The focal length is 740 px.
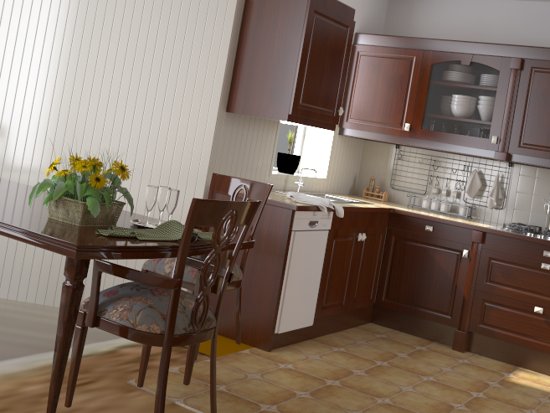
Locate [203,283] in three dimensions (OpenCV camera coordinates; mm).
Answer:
(-221, 239, 2394)

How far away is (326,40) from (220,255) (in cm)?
222

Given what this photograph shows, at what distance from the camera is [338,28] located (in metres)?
4.35

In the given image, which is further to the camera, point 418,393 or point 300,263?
point 300,263

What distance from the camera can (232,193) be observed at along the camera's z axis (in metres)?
3.54

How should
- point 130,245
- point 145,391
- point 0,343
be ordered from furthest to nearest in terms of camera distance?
point 0,343 > point 145,391 > point 130,245

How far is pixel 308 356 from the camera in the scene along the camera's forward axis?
4175 millimetres

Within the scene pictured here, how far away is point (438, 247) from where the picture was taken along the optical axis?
16.1 feet

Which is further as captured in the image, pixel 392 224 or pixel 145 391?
pixel 392 224

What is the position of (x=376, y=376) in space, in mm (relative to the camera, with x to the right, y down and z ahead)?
(539, 892, 3995)

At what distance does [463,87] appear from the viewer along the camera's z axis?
16.2 feet

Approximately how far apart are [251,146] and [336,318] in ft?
4.00

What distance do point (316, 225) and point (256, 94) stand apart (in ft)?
2.73

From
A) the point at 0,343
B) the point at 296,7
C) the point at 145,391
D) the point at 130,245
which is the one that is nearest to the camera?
the point at 130,245

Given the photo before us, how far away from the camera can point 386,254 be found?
5120mm

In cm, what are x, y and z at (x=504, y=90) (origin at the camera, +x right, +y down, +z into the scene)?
(152, -76, 478)

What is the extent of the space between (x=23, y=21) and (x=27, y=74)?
310 millimetres

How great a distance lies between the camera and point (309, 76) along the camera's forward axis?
4188 mm

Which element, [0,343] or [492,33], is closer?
[0,343]

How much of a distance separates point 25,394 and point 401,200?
10.9 feet

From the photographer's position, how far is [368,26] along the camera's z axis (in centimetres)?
559

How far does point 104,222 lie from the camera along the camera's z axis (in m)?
2.62

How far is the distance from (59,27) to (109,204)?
2.12m
